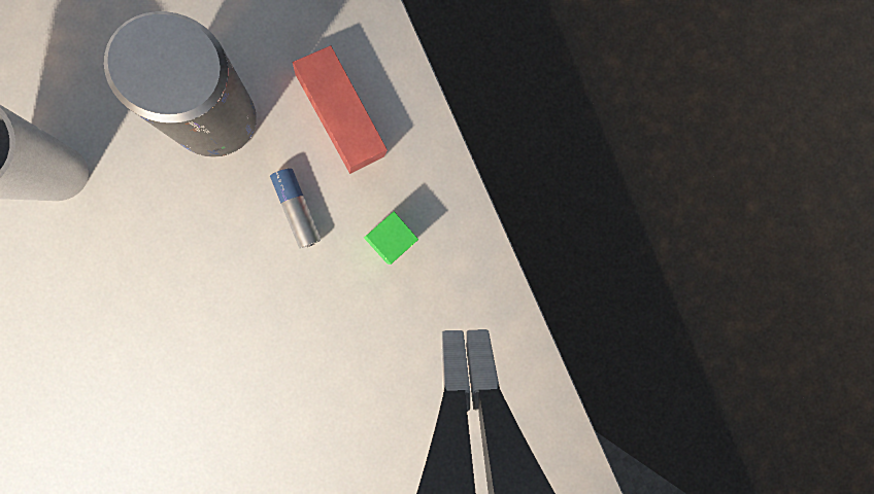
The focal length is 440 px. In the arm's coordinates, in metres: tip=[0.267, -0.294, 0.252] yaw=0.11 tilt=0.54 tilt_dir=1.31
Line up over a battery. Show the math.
Battery: pixel (295, 208)
Spot straight below the gripper: (389, 289)
Gap right in the picture ≈ -0.083 m
Gap up in the picture ≈ 0.077 m
Picture right, in the arm's axes = (cos(yaw), sin(yaw)) = (cos(0.11), sin(0.11)) = (0.994, 0.110)
Picture up, in the arm's axes = (-sin(yaw), cos(yaw)) = (-0.110, 0.994)
Move = gap right · picture right + gap up · picture up = -0.083 · (0.994, 0.110) + 0.077 · (-0.110, 0.994) = (-0.091, 0.067) m
Target = tip + move = (0.267, -0.294) + (-0.091, 0.067) = (0.176, -0.227) m
Distance to move = √((-0.091)² + 0.067²) = 0.113 m
Lined up before the move (within 0.02 m)? 0.113 ≥ 0.02, so no
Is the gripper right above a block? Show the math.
Block: pixel (339, 109)
Spot straight below the gripper: (389, 289)
Gap right in the picture ≈ -0.042 m
Gap up in the picture ≈ 0.163 m
Picture right, in the arm's axes = (cos(yaw), sin(yaw)) = (cos(0.11), sin(0.11)) = (0.994, 0.110)
Picture up, in the arm's axes = (-sin(yaw), cos(yaw)) = (-0.110, 0.994)
Move = gap right · picture right + gap up · picture up = -0.042 · (0.994, 0.110) + 0.163 · (-0.110, 0.994) = (-0.060, 0.157) m
Target = tip + move = (0.267, -0.294) + (-0.060, 0.157) = (0.207, -0.137) m
Distance to move = √((-0.060)² + 0.157²) = 0.168 m
Lined up (within 0.02 m)? 0.168 ≥ 0.02, so no
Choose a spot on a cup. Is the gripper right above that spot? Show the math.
Cup: pixel (37, 163)
Spot straight below the gripper: (389, 289)
Gap right in the picture ≈ -0.245 m
Gap up in the picture ≈ 0.103 m
Picture right, in the arm's axes = (cos(yaw), sin(yaw)) = (cos(0.11), sin(0.11)) = (0.994, 0.110)
Picture up, in the arm's axes = (-sin(yaw), cos(yaw)) = (-0.110, 0.994)
Move = gap right · picture right + gap up · picture up = -0.245 · (0.994, 0.110) + 0.103 · (-0.110, 0.994) = (-0.255, 0.075) m
Target = tip + move = (0.267, -0.294) + (-0.255, 0.075) = (0.012, -0.219) m
Distance to move = √((-0.255)² + 0.075²) = 0.266 m
Lined up (within 0.02 m)? 0.266 ≥ 0.02, so no
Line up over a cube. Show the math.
Cube: pixel (391, 238)
Spot straight below the gripper: (389, 289)
Gap right in the picture ≈ -0.001 m
Gap up in the picture ≈ 0.048 m
Picture right, in the arm's axes = (cos(yaw), sin(yaw)) = (cos(0.11), sin(0.11)) = (0.994, 0.110)
Picture up, in the arm's axes = (-sin(yaw), cos(yaw)) = (-0.110, 0.994)
Move = gap right · picture right + gap up · picture up = -0.001 · (0.994, 0.110) + 0.048 · (-0.110, 0.994) = (-0.006, 0.048) m
Target = tip + move = (0.267, -0.294) + (-0.006, 0.048) = (0.261, -0.246) m
Distance to move = √((-0.006)² + 0.048²) = 0.048 m
Lined up before the move (within 0.02 m)? 0.048 ≥ 0.02, so no
